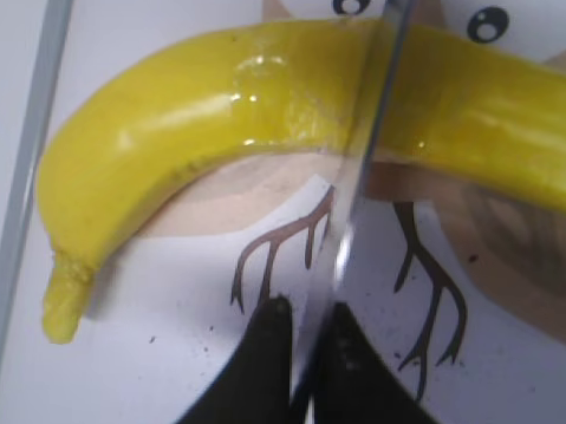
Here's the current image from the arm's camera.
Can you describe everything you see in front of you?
A yellow banana lies across a white surface printed with cartoon-like eyes, tan shapes and brown branching lines. A long, thin, shiny grey object passes in front of the banana, with a blurry dark shape near its lower end. A grey strip runs along the left side.
How big is the depth gap between the spot at pixel [10, 138] and the spot at pixel [52, 161]? Use centimeters. Leave out the unit.
3.6
What distance separates the spot at pixel [394, 134] from the camera? Use centimeters. Leave out the unit.
13.0
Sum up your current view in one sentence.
A yellow banana rests on a white illustrated surface, with a thin, shiny grey object in front of it.
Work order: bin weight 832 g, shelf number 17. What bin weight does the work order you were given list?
The work order lists a bin weight of 832 g.
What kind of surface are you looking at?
A white surface with printed cartoon-like drawings.
does the banana at [207, 117] sit further than 30 cm away from the lens
no
